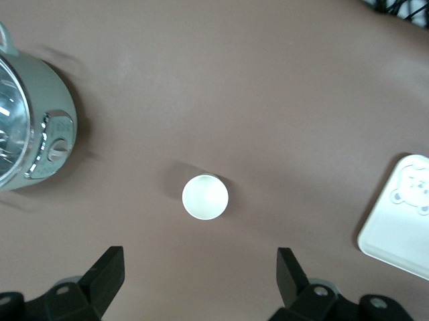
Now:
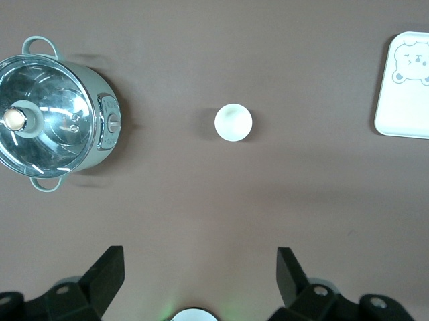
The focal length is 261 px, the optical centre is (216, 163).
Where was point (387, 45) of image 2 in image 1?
[396, 160]
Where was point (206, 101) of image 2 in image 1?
[183, 153]
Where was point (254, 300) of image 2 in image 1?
out of view
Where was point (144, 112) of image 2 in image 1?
[106, 141]
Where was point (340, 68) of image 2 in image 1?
[341, 167]
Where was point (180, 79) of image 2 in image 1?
[161, 119]
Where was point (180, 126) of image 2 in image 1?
[144, 171]
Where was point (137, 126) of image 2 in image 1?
[92, 154]
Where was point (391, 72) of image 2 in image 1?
[391, 190]
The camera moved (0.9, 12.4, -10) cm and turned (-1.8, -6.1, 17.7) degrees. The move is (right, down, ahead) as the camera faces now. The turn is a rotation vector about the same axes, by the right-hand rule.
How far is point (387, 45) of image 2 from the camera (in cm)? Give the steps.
Same point in image 1: (396, 160)
Lens distortion: small
Without the rotation = (396, 160) rotated by (1.8, 6.1, -17.7) degrees = (429, 87)
Shift in x = 429 - 387 = 42 px
Pixels from centre = 429 - 216 = 213 px
Depth = (focal length * move right - pixels from centre * move ahead) / shift = (261 * 0.9 - 213 * (-10)) / 42 = (234.9 - (-2130)) / 42 = 2364.9 / 42 = 56.3 cm
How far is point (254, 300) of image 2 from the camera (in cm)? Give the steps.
Same point in image 1: out of view, so can't triangulate
Depth by eye: about 70.2 cm
